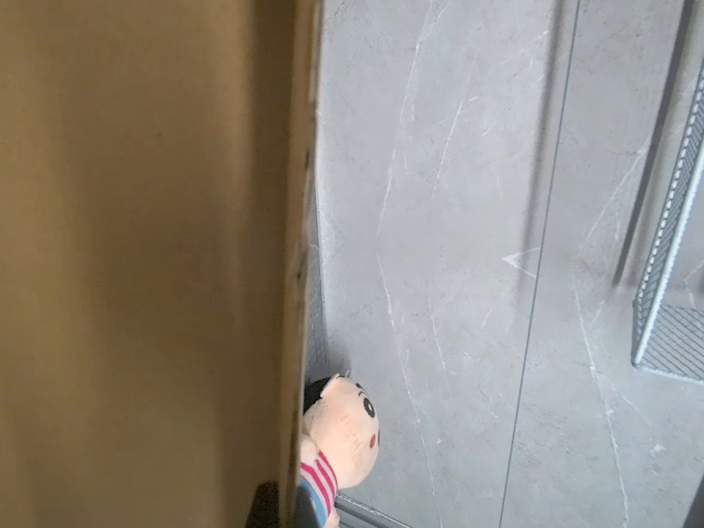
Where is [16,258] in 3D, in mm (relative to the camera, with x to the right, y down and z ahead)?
(-122, -2, 133)

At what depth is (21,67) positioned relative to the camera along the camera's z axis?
4.66 inches

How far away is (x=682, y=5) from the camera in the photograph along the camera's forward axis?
335 mm

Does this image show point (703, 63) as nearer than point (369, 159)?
Yes

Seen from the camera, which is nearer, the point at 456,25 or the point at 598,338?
the point at 456,25

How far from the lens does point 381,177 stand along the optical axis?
0.458 m

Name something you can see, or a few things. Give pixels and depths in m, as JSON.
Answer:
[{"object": "grey wall", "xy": [455, 154], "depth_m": 0.423}]

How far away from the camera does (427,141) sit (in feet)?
1.404

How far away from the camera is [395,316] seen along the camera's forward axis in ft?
1.700

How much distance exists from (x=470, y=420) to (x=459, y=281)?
17.4 centimetres

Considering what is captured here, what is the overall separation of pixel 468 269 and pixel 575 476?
25.4 centimetres

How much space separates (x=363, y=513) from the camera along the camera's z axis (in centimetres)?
66.7

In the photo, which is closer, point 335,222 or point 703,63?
point 703,63

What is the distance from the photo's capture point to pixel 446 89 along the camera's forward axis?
1.328 feet

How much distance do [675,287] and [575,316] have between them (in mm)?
76

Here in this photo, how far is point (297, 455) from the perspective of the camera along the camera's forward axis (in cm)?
8.3

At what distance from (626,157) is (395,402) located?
1.173 feet

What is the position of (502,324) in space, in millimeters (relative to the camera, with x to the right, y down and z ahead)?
(153, 61, 470)
